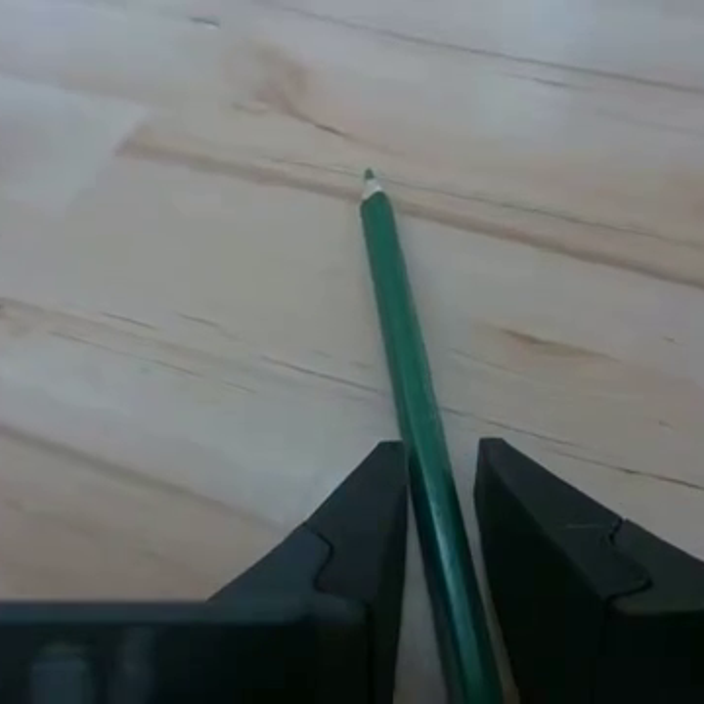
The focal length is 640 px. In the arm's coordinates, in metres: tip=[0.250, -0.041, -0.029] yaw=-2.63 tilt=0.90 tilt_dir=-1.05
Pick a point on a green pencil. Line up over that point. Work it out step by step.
Green pencil: pixel (413, 423)
Spot straight below the gripper: (440, 462)
Offset right in the picture: about -0.005 m
Offset up in the picture: about 0.006 m
Picture right, in the arm's axes = (cos(yaw), sin(yaw)) = (cos(-2.63), sin(-2.63)) = (-0.872, -0.490)
Picture up, in the arm's axes = (-sin(yaw), cos(yaw)) = (0.490, -0.872)
Move = offset right * picture right + offset up * picture up = -0.005 * (-0.872, -0.490) + 0.006 * (0.490, -0.872) = (0.007, -0.003) m
Goal = tip + move = (0.250, -0.041) + (0.007, -0.003) = (0.257, -0.044) m
Length of the move = sqrt(0.007^2 + (-0.003)^2) = 0.008 m
Already lined up (within 0.02 m)? 0.008 < 0.02, so yes
